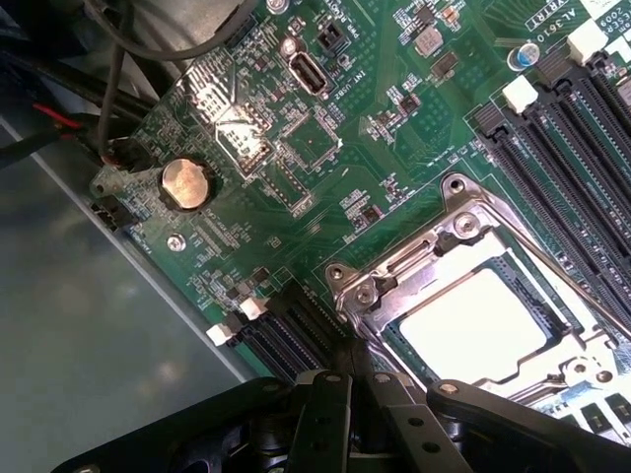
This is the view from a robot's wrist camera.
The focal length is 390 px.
What is the distance between the camera and the spot at pixel (x=277, y=156) in cm? Tell me briefly.
Answer:
The camera is 14.6 centimetres from the spot at pixel (x=277, y=156).
The spot at pixel (x=101, y=79) — depth in cm? Tell me briefly.
Answer:
16.8 centimetres from the camera.
Can you tell me whether the spot at pixel (x=555, y=83) or the spot at pixel (x=522, y=341) is closer to the camera? Tell me briefly.
Answer:
The spot at pixel (x=555, y=83) is closer to the camera.
For the log: distance between the spot at pixel (x=522, y=341) and the spot at pixel (x=470, y=33) in cm? Tell me briefly.
Answer:
Around 10.8 centimetres.
What depth would a depth sensor at the camera report for the spot at pixel (x=267, y=381) in cm? Tell me briefly.
Answer:
Maybe 10.4 centimetres.
